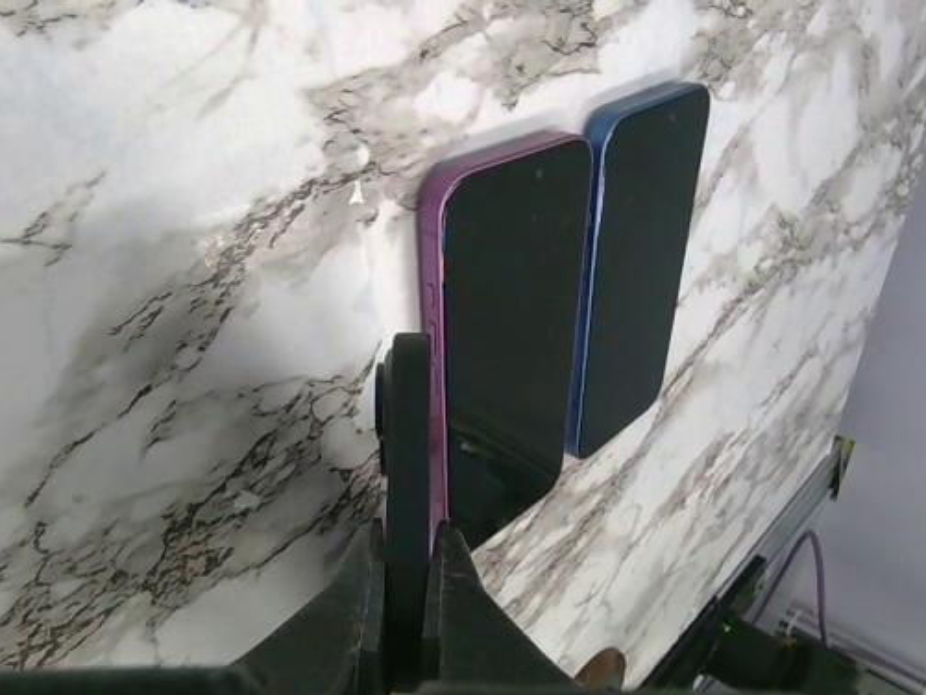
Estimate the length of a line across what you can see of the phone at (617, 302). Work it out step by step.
Actual size ≈ 14.8 cm
Edge pixels: (592, 454), (653, 89)
Apparent size = √((653 - 592)² + (454 - 89)²) = 370 px
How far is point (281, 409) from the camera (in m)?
0.194
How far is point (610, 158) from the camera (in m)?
0.240
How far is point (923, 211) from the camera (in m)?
0.642
